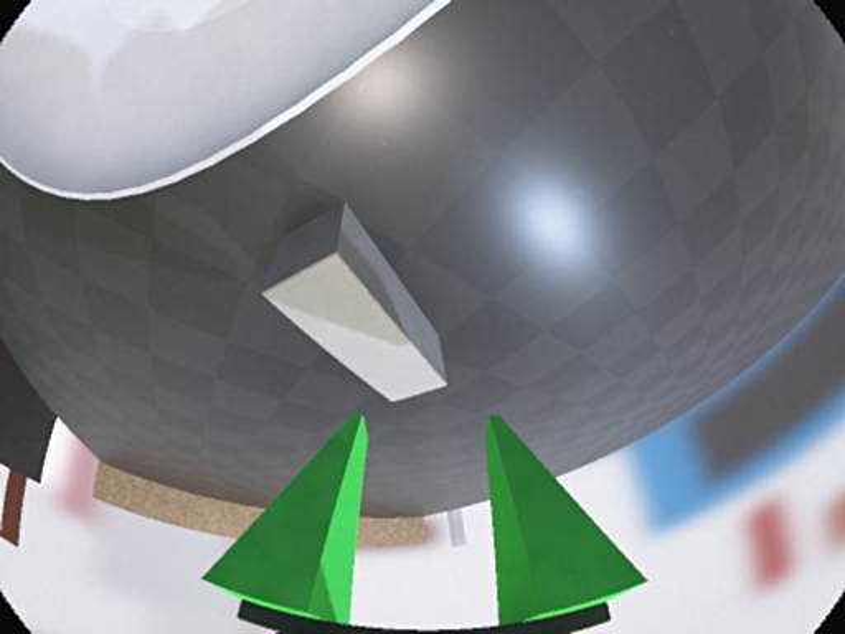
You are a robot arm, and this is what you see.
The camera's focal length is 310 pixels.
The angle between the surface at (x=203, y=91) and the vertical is 51 degrees.
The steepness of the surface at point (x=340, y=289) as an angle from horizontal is 0 degrees.
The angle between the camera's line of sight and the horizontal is 41 degrees.
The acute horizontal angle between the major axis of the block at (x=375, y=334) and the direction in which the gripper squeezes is 67 degrees.
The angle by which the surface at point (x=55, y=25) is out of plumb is 57 degrees.
